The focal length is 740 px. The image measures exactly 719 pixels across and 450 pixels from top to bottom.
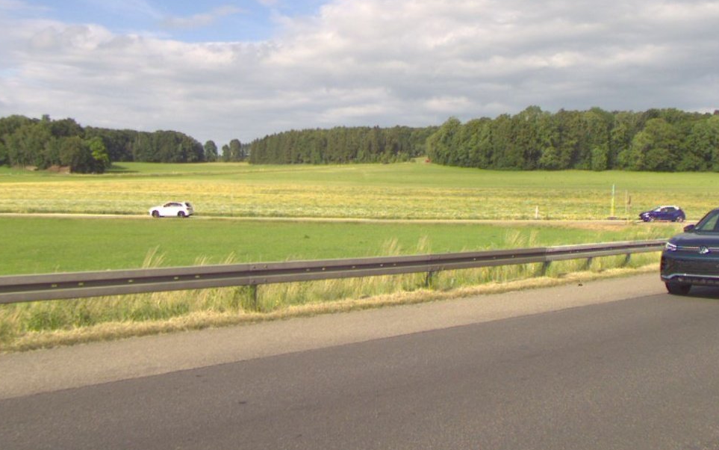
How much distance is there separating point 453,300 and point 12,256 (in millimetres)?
31853

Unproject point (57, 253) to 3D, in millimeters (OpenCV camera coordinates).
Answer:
(-16684, 1502, 39778)

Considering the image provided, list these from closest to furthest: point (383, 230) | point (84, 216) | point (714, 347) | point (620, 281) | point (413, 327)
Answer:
point (714, 347) < point (413, 327) < point (620, 281) < point (383, 230) < point (84, 216)

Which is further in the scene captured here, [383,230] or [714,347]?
[383,230]

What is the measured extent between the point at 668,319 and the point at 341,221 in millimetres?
61577

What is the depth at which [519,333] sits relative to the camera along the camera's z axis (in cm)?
912

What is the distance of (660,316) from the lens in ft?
35.2

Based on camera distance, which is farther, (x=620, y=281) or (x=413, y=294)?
(x=620, y=281)

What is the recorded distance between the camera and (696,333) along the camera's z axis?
940 cm

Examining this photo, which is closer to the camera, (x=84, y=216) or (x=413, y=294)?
(x=413, y=294)

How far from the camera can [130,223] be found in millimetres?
69486

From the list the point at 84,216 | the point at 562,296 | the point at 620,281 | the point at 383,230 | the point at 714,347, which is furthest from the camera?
the point at 84,216

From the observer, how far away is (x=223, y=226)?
218 ft

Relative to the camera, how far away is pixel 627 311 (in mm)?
11335

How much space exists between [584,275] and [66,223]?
206ft

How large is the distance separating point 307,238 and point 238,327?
42977mm

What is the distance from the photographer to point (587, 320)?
10354 millimetres

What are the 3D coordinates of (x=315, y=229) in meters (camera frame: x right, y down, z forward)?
(-3.85, 0.37, 62.62)

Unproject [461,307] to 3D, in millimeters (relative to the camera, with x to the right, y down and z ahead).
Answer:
(1540, 1214, 11539)

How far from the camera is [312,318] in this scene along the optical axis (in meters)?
10.3

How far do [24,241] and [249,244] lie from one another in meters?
14.9

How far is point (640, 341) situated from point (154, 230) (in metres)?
55.3

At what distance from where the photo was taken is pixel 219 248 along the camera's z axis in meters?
43.4
